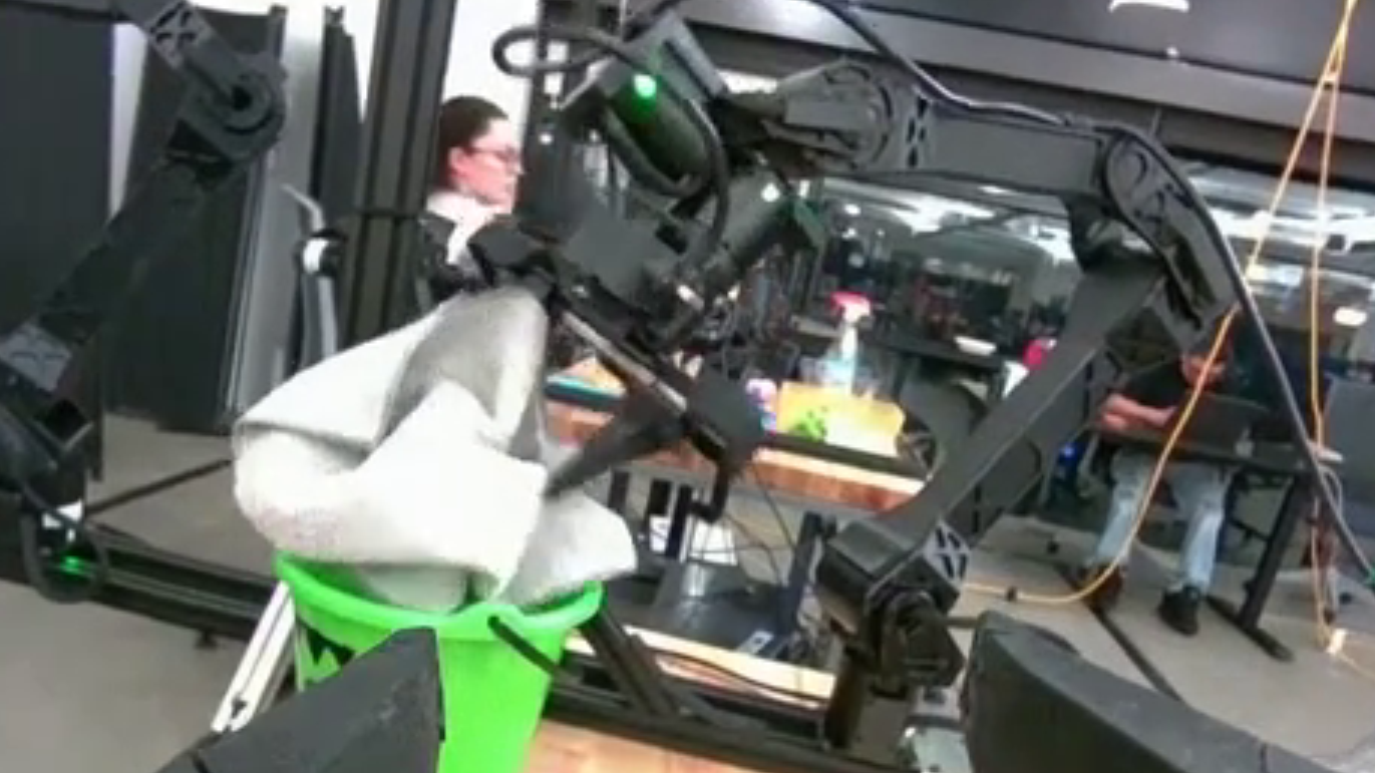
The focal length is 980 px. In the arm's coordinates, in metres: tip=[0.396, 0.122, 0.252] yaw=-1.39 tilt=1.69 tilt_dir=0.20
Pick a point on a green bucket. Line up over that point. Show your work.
Green bucket: at (494, 684)
Spot straight below the gripper: below the image
Error right in the image ≈ -0.053 m
Error up in the image ≈ 0.330 m
Image right, in the arm's axes = (cos(yaw), sin(yaw)) = (cos(-1.39), sin(-1.39)) = (0.180, -0.984)
Image up, in the arm's axes = (-sin(yaw), cos(yaw)) = (0.984, 0.180)
Move = error right * image right + error up * image up = -0.053 * (0.180, -0.984) + 0.330 * (0.984, 0.180) = (0.315, 0.112) m
Goal = tip + move = (0.396, 0.122) + (0.315, 0.112) = (0.711, 0.234) m
Length of the move = sqrt(0.315^2 + 0.112^2) = 0.334 m
Already lined up (within 0.02 m)? 0.334 >= 0.02, so no
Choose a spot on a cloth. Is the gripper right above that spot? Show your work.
Cloth: at (395, 446)
Spot straight below the gripper: below the image
Error right in the image ≈ -0.108 m
Error up in the image ≈ 0.323 m
Image right, in the arm's axes = (cos(yaw), sin(yaw)) = (cos(-1.39), sin(-1.39)) = (0.180, -0.984)
Image up, in the arm's axes = (-sin(yaw), cos(yaw)) = (0.984, 0.180)
Move = error right * image right + error up * image up = -0.108 * (0.180, -0.984) + 0.323 * (0.984, 0.180) = (0.298, 0.164) m
Goal = tip + move = (0.396, 0.122) + (0.298, 0.164) = (0.694, 0.286) m
Length of the move = sqrt(0.298^2 + 0.164^2) = 0.340 m
Lined up (within 0.02 m)? 0.340 >= 0.02, so no
